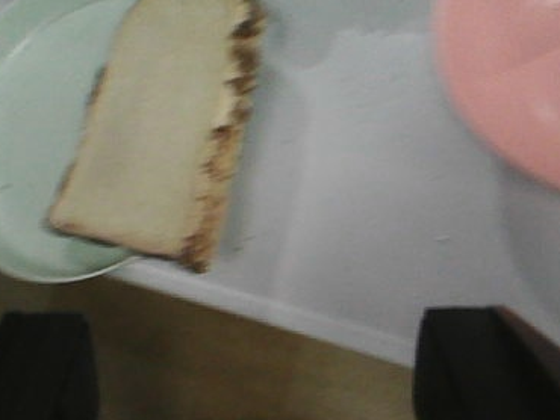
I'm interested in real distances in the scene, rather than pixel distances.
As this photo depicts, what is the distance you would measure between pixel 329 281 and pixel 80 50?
201 millimetres

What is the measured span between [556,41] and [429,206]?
82 millimetres

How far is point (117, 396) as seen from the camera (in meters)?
1.279

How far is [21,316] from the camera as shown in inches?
4.62

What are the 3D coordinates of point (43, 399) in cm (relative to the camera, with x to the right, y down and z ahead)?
(-3.1, 2.5, 9.9)

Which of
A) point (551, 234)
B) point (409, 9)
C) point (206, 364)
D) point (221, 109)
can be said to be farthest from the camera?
point (206, 364)

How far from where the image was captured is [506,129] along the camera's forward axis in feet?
0.896

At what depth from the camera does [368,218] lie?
1.053ft

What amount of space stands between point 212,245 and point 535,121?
0.443 feet

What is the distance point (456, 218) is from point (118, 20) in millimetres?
218

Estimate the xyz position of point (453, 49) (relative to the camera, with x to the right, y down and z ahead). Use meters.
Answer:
(0.063, -0.059, 0.273)

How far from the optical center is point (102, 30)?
1.342ft

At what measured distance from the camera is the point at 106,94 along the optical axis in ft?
1.191

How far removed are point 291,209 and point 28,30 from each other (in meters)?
0.203

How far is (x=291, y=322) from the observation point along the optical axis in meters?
0.321

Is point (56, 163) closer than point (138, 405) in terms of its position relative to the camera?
Yes

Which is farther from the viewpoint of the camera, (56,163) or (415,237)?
(56,163)

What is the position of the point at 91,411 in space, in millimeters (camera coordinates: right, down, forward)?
(-29, 31, 115)

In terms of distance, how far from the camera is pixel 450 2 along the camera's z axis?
275 mm

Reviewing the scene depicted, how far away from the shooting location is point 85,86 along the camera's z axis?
0.403 m

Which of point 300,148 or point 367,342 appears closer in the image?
point 367,342

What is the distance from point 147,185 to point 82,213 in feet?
0.142

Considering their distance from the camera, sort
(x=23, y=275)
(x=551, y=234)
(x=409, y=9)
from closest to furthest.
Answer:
1. (x=551, y=234)
2. (x=409, y=9)
3. (x=23, y=275)
